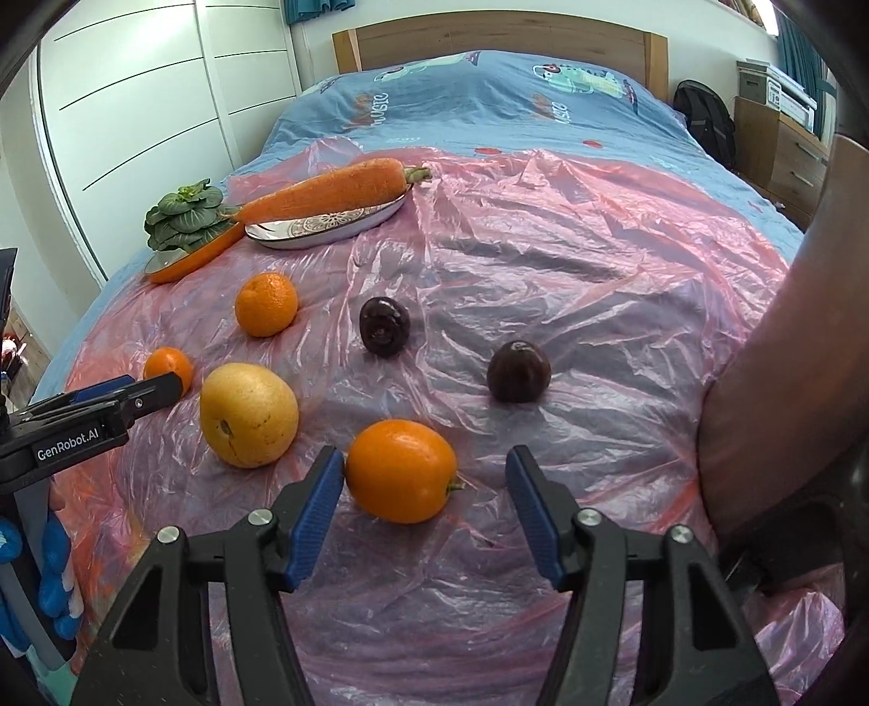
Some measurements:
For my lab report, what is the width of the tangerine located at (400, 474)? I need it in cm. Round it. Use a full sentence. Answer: Edge to edge, the tangerine located at (400, 474) spans 4 cm.
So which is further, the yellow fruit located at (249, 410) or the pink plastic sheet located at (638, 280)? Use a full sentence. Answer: Comparing how far the yellow fruit located at (249, 410) and the pink plastic sheet located at (638, 280) are from the camera, the farther is the pink plastic sheet.
